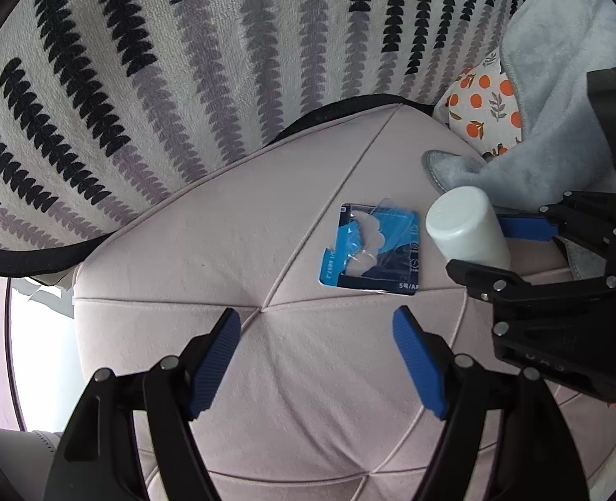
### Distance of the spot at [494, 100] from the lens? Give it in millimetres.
Approx. 213 mm.

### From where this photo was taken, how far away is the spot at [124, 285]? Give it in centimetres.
Approx. 20.7 cm.

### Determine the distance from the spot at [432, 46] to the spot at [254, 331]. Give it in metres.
Approx. 0.373 m.

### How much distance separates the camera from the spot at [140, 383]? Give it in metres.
Approx. 0.069 m.

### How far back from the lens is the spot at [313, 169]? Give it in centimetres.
Approx. 24.7 cm.

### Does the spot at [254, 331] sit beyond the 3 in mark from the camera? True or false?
True.

